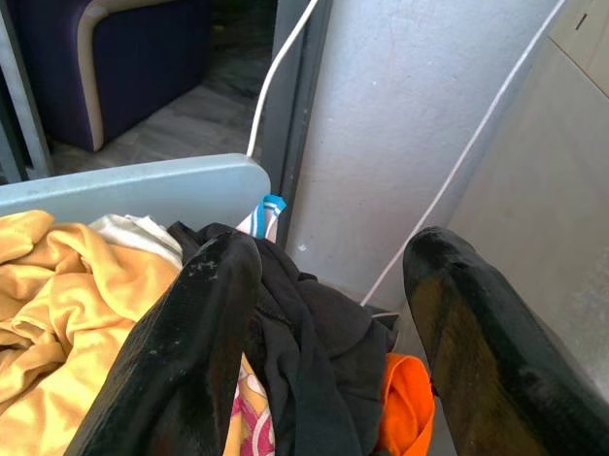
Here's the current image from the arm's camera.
When the surface at 243,390 and the surface at 547,66 are compared by distance to the camera, the closer is the surface at 243,390.
From where the picture was taken, the surface at 331,207 is about 87.6 centimeters away.
The surface at 38,307 lies at roughly 21.1 centimeters from the camera.
The surface at 440,341 has a depth from the camera of 8.2 centimeters.
From the lens, the surface at 72,51 is about 98.6 centimeters away.
